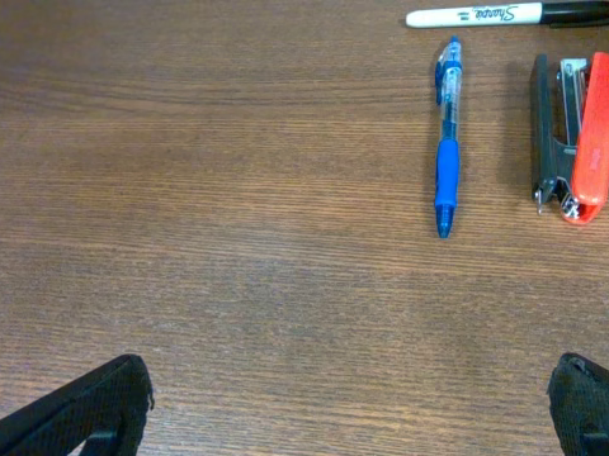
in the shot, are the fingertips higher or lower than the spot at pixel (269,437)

higher

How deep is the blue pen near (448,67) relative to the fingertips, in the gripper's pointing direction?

19.8 centimetres

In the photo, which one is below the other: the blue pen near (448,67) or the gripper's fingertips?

the gripper's fingertips

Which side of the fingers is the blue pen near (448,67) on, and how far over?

right 5.7 centimetres

